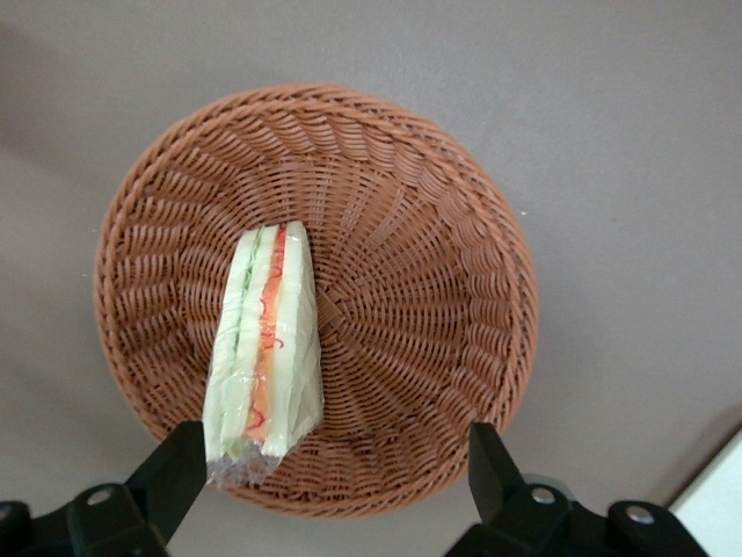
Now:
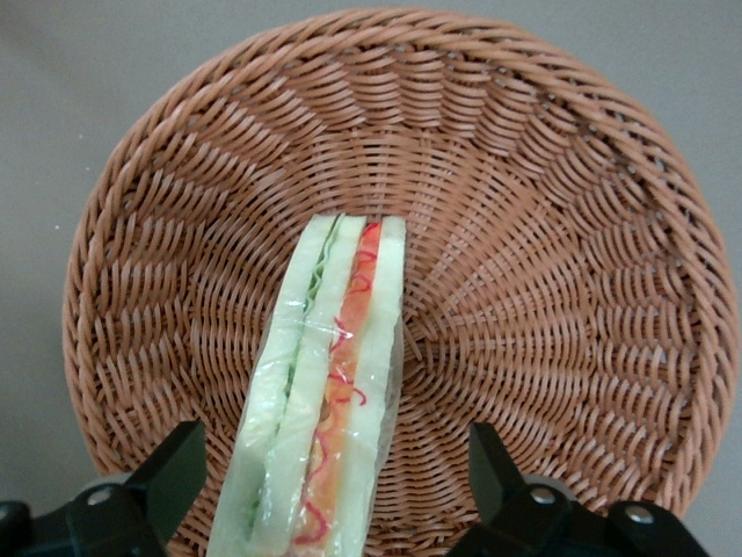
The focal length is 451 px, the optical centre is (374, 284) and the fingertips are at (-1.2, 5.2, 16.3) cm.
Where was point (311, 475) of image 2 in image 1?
[252, 392]
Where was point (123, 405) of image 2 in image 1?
[152, 384]
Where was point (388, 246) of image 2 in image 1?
[292, 242]
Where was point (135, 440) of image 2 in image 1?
[165, 406]
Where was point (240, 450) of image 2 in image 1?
[210, 386]
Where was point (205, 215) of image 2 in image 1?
[177, 245]
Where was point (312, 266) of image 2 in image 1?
[245, 267]
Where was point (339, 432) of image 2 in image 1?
[267, 365]
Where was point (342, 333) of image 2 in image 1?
[264, 306]
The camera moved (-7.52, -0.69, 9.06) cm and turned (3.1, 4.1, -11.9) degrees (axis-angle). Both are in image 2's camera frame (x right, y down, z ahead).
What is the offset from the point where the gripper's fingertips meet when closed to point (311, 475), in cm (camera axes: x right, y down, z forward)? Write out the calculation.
In image 1: (252, 392)
Lens distortion: small
Corrected for the turn = (252, 392) rotated by (-3.1, -4.1, 11.9) degrees = (192, 389)
Disparity in x = 192 - 311 = -119 px
Pixels from centre = 192 - 374 = -182 px
Depth = (focal length * move right - pixels from centre * move ahead) / disparity = (451 * (-7.52) - (-182) * 9.06) / (-119) = (-3391.52 - (-1648.92)) / (-119) = -1742.6 / (-119) = 14.6 cm
Right of the camera = (x - centre x) * depth / focal length = (311 - 374) * 14.6 / 451 = -2.0 cm
Down from the camera = (y - centre y) * depth / focal length = (475 - 284) * 14.6 / 451 = 6.2 cm
Offset = (right, down, depth) - fingertips = (-2.0, 6.2, 14.6) - (-1.2, 5.2, 16.3) = (-0.8, 1.0, -1.7) cm
Between the fingers? yes
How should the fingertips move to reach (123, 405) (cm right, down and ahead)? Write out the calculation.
In image 1: (152, 384)
Lens distortion: small
Corrected for the turn = (152, 384) rotated by (-3.1, -4.1, 11.9) degrees = (88, 360)
Disparity in y = 360 - 405 = -45 px
Pixels from centre = 360 - 284 = 76 px
Depth = (focal length * move down - pixels from centre * move ahead) / disparity = (451 * (-0.69) - 76 * 9.06) / (-45) = (-311.19 - 688.56) / (-45) = -999.75 / (-45) = 22.2 cm
Right of the camera: about -12.5 cm
Down from the camera: about 6.0 cm
Offset = (right, down, depth) - fingertips = (-12.5, 6.0, 22.2) - (-1.2, 5.2, 16.3) = (-11.3, 0.8, 5.9) cm
Between the fingers? no
